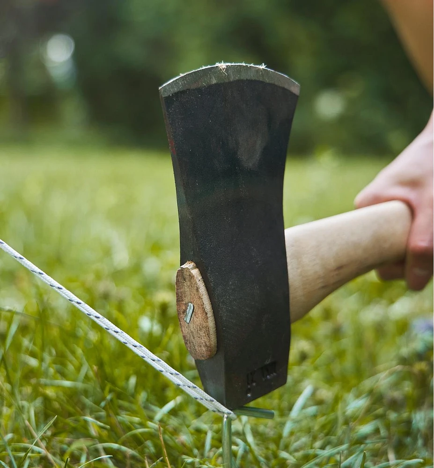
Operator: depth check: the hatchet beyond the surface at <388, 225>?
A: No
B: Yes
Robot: A
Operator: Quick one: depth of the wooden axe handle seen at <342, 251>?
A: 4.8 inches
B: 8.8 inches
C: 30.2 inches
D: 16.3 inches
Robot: D
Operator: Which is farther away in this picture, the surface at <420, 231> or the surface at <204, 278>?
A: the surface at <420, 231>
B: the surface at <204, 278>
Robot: A
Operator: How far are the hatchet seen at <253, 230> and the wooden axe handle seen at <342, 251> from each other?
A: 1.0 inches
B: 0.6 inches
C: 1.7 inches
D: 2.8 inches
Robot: D
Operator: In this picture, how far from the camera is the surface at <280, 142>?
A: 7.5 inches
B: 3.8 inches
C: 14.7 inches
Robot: C
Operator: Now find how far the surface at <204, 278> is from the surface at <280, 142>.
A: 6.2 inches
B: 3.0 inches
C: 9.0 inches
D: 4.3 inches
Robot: B
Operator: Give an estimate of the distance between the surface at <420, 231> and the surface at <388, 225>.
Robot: 0.8 inches
